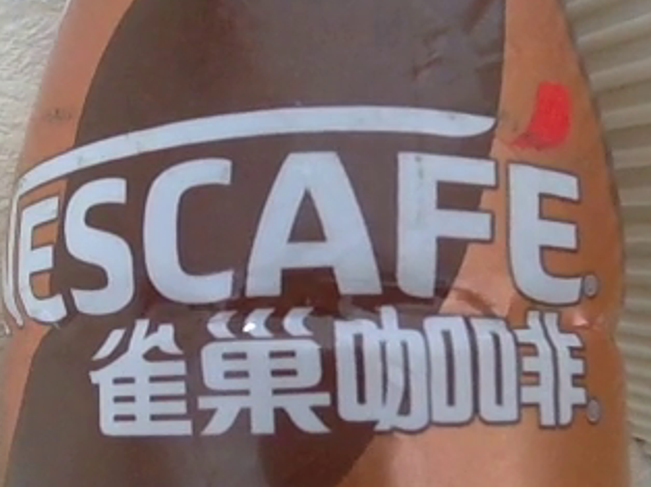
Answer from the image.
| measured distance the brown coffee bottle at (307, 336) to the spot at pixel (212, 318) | 0.7 cm |
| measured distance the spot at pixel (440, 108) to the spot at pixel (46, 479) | 4.1 cm |
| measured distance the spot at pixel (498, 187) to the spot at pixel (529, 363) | 1.4 cm |
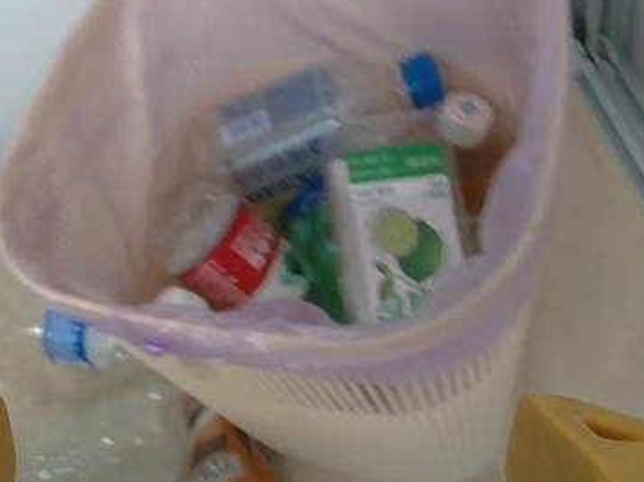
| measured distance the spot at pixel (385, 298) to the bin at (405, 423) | 5.8 cm |
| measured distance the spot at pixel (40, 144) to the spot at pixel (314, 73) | 17.1 cm |
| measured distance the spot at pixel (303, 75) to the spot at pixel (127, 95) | 10.8 cm |
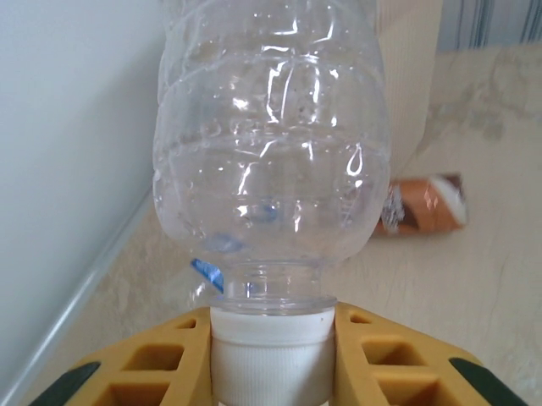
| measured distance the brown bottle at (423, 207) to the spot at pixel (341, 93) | 25.6 cm |
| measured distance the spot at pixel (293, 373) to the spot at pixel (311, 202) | 4.0 cm |
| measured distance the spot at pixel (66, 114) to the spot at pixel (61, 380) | 53.4 cm |
